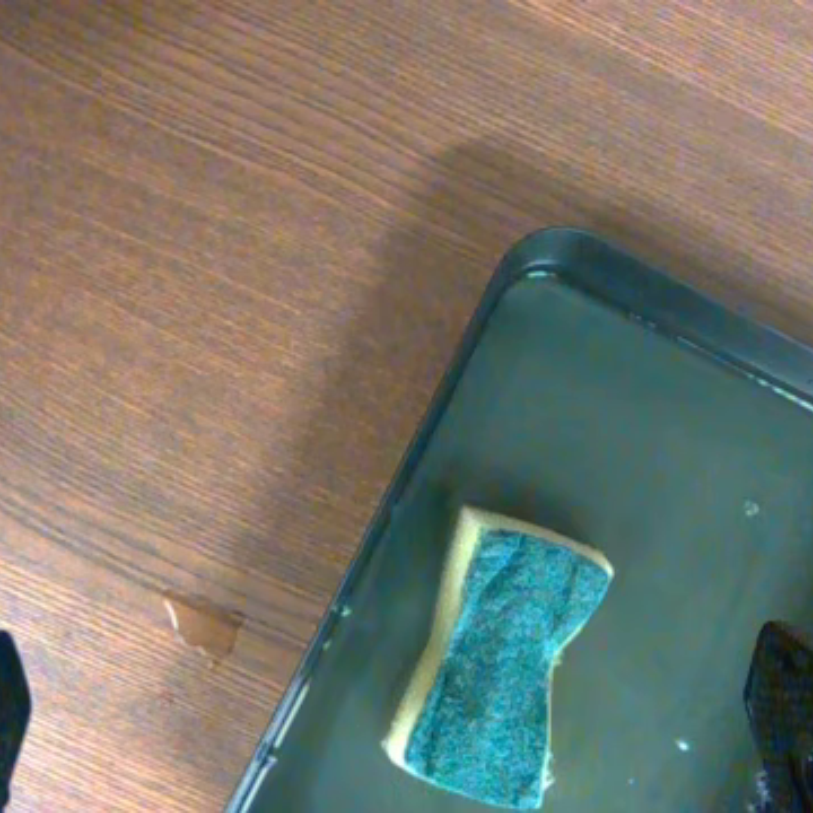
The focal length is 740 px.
the black tray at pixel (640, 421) left or right of hand ... right
the sponge lateral offset from jaws ... right: 4.5cm
fingertips to the black tray along approach axis ... 18.2cm
